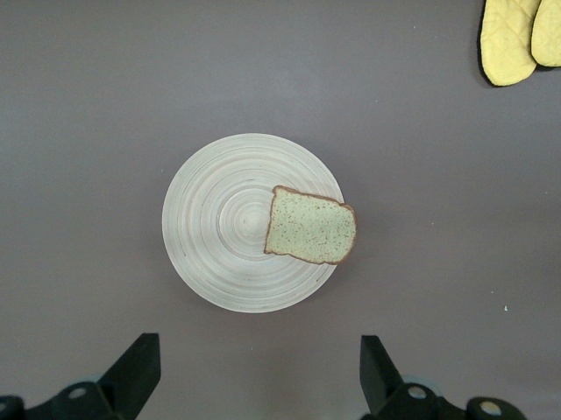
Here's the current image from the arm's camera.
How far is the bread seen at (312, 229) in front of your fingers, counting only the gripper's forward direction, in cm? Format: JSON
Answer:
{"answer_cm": 38.2}
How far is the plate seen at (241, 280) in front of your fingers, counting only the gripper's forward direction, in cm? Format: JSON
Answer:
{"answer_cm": 41.4}
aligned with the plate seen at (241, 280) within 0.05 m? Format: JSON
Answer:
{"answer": false}
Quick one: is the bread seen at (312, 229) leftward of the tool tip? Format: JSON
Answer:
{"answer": false}
